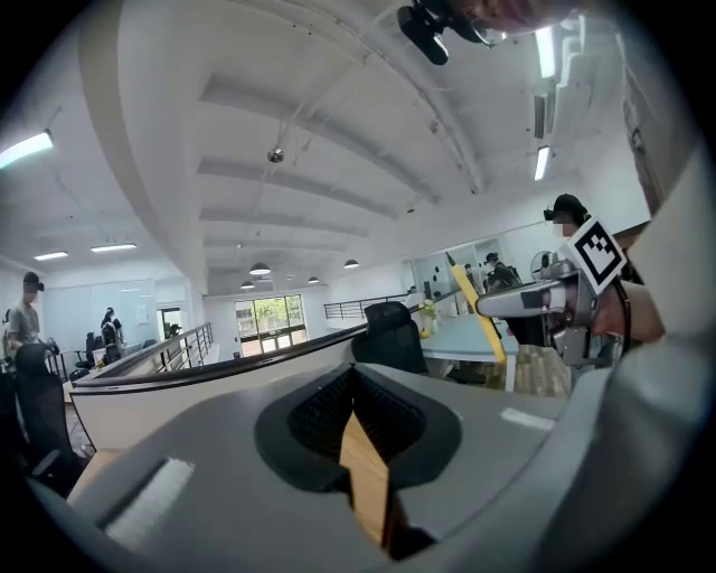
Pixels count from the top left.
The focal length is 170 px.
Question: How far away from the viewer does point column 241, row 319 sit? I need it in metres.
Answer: 6.02m

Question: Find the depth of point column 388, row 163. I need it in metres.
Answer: 3.00m

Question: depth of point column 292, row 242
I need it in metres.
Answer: 6.00m

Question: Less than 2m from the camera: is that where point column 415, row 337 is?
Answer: Yes

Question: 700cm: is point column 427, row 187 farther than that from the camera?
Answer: No

